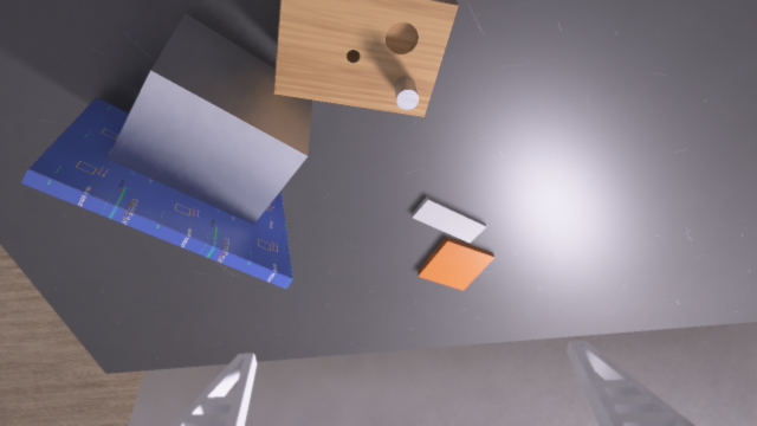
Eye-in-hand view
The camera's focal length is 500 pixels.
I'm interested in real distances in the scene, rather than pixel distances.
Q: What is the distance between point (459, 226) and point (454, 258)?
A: 0.04 meters
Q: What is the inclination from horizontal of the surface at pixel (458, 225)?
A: 0 degrees
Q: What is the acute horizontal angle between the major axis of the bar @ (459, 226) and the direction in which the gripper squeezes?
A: 33 degrees
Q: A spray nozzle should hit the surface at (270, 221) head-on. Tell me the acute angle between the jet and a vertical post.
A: 74 degrees
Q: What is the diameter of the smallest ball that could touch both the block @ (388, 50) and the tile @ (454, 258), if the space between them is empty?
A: 0.17 meters
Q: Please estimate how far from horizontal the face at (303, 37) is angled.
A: 0 degrees
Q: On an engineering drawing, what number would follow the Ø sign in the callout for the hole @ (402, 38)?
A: 0.02 meters
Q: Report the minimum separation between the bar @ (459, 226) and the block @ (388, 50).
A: 0.12 meters
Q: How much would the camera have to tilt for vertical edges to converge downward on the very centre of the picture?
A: 42 degrees
